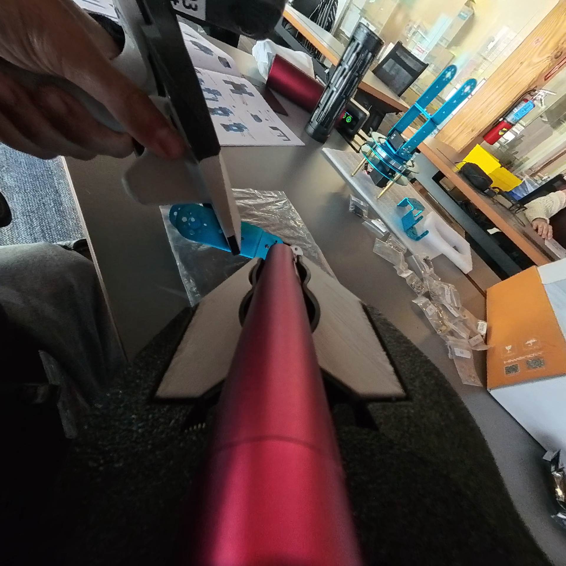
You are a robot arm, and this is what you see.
Out of the bracket located at <205, 229> and the point at <232, 55>, the one further from the camera is the point at <232, 55>.
Measured from the camera, the open instruction booklet located at <242, 116> is forty-one centimetres away.
From the viewpoint of this photo, the black cylinder located at <343, 82> is forty-four centimetres away.
Of the grey table located at <352, 220> and the point at <108, 286>, the one with the larger depth is the grey table located at <352, 220>.
Relative to the camera, the point at <268, 93> is deeper than the point at <407, 295> by nineteen centimetres.
The distance between the camera and the red electric screwdriver located at <269, 398> comes out to five centimetres.
Between the red electric screwdriver located at <269, 398> and the bracket located at <205, 229>, the distance is fourteen centimetres.
